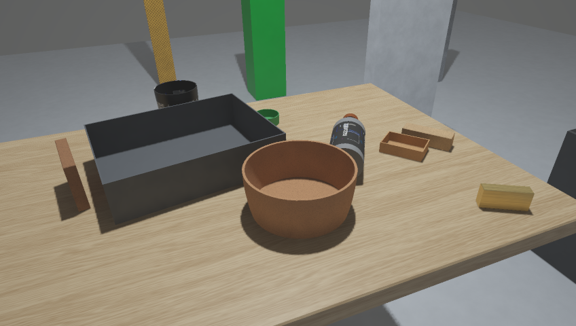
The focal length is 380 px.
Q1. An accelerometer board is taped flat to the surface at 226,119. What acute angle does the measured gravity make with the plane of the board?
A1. 0°

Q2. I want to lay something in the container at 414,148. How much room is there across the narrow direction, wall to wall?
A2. 47 millimetres

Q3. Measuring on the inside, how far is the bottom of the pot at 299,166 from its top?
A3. 61 millimetres

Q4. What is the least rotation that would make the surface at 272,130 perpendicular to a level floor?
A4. 0°

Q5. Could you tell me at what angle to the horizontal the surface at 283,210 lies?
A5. 87°

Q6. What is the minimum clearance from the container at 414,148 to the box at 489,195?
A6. 120 millimetres

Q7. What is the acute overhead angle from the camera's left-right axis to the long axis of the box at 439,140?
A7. 32°

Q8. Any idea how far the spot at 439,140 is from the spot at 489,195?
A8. 173 millimetres

